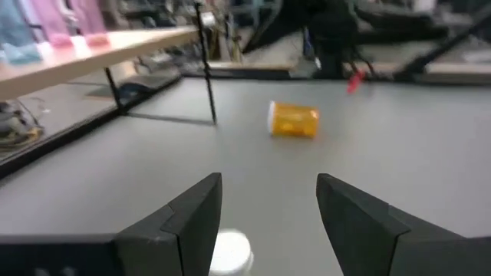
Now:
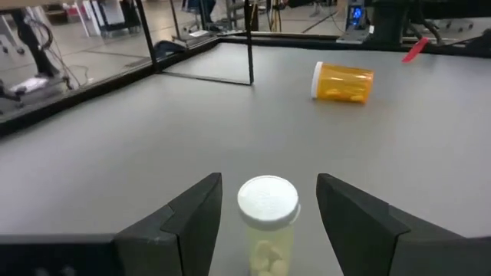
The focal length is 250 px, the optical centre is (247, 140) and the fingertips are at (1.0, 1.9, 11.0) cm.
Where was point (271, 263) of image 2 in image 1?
out of view
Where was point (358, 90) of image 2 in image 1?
[308, 125]
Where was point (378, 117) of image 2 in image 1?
[326, 149]
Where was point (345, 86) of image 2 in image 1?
[297, 121]
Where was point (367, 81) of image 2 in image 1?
[315, 117]
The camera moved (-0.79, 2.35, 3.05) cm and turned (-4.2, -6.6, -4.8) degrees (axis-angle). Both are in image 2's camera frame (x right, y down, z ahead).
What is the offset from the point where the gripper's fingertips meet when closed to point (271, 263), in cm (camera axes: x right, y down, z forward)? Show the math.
In image 1: out of view, so can't triangulate
Depth ≈ 12.0 cm
Right of the camera = (x - centre x) * depth / focal length = (271 - 247) * 12.0 / 250 = 1.2 cm
Down from the camera = (y - centre y) * depth / focal length = (263 - 140) * 12.0 / 250 = 5.9 cm
From the fingertips = (right, down, depth) - fingertips = (1.2, 5.9, 12.0) - (1.0, 1.9, 11.0) = (0.2, 4.0, 1.0) cm
Is that point where the fingertips would close? no
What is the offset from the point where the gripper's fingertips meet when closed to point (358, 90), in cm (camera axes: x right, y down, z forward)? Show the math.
In image 1: (308, 125)
Lens distortion: small
With the camera's turn undone = (308, 125) rotated by (4.2, 6.6, 4.8) degrees = (342, 112)
Disparity in y = 112 - 90 = 22 px
Pixels from centre = 112 - 140 = -28 px
Depth = (focal length * move down - pixels from centre * move ahead) / disparity = (250 * 2.35 - (-28) * 3.05) / 22 = (587.5 - (-85.4)) / 22 = 672.9 / 22 = 30.6 cm
Right of the camera = (x - centre x) * depth / focal length = (358 - 247) * 30.6 / 250 = 13.6 cm
Down from the camera = (y - centre y) * depth / focal length = (90 - 140) * 30.6 / 250 = -6.1 cm
From the fingertips = (right, down, depth) - fingertips = (13.6, -6.1, 30.6) - (1.0, 1.9, 11.0) = (12.6, -8.0, 19.6) cm
Is that point where the fingertips would close? no
